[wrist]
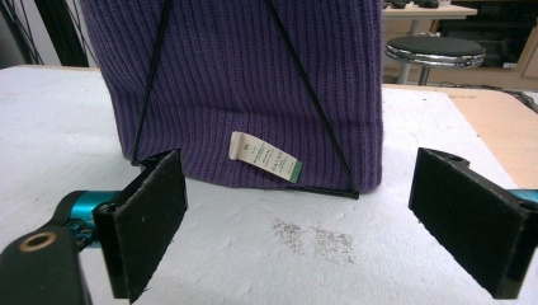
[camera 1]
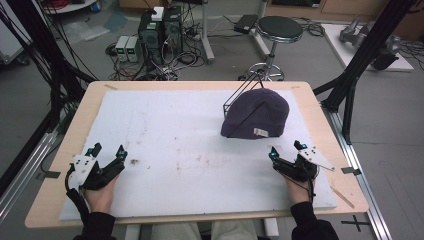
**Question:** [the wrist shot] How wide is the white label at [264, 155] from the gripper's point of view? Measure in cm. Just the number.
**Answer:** 1.9

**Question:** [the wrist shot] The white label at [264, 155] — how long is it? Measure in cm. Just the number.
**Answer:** 5.7

